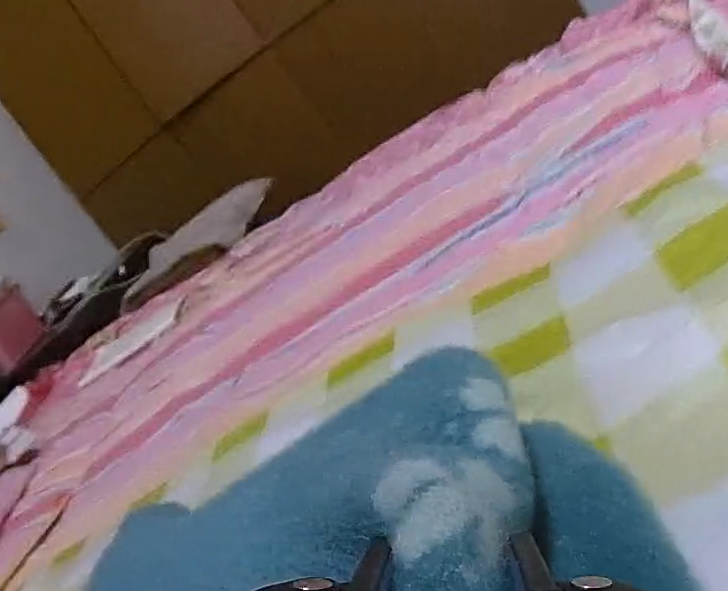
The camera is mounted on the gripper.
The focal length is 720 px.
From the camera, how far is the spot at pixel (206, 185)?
228.3cm.
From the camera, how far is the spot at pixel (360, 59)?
208.1cm.
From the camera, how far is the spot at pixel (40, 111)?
221.4cm.
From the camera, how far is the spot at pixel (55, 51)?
211.8cm.
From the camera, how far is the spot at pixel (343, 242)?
78.7cm.
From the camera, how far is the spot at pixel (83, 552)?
54.8cm.
